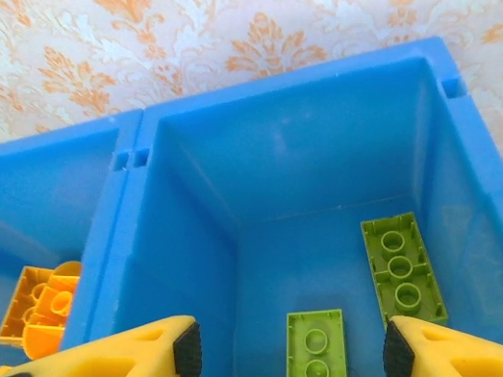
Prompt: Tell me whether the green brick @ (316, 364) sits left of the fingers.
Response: Nope

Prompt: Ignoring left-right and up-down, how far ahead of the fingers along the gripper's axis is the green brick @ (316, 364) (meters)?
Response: 0.068 meters

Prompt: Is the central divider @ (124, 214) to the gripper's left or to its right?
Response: Left

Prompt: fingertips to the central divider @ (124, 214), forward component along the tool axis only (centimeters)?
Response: 6.9 centimeters

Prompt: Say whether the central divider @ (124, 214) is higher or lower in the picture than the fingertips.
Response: Higher

